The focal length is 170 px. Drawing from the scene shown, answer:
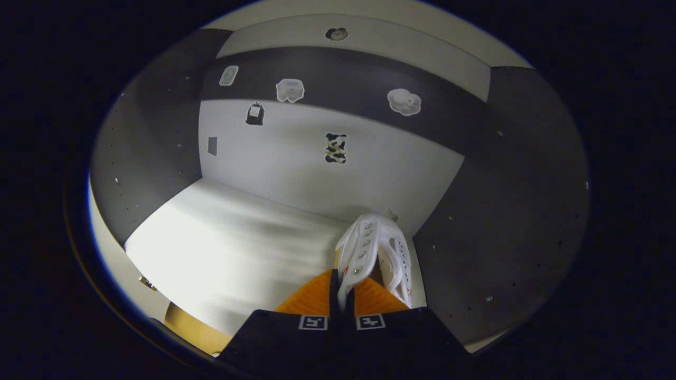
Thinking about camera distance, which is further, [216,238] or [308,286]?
[216,238]

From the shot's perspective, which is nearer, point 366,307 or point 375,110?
point 366,307

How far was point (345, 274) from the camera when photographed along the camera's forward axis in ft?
0.392

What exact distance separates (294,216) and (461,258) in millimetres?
277

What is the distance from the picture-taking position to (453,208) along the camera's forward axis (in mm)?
215

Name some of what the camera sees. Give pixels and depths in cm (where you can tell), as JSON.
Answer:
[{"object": "white shoe", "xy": [377, 248]}, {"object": "white shelf", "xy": [221, 248], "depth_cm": 19.1}]

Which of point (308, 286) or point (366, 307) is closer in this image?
point (366, 307)

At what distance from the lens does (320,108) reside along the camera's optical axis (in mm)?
218

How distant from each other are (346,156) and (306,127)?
8.0cm

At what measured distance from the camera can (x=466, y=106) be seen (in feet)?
0.576

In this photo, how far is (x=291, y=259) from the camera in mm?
217

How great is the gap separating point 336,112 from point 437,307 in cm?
34.1

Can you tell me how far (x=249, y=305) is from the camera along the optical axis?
13.5cm

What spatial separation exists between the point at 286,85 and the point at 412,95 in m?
0.188

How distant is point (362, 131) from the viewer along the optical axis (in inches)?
9.07

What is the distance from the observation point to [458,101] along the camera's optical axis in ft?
0.575

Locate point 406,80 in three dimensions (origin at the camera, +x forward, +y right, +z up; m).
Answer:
(0.177, 0.098, 0.185)

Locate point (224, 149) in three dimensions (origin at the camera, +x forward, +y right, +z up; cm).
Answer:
(26.5, -22.2, 9.9)
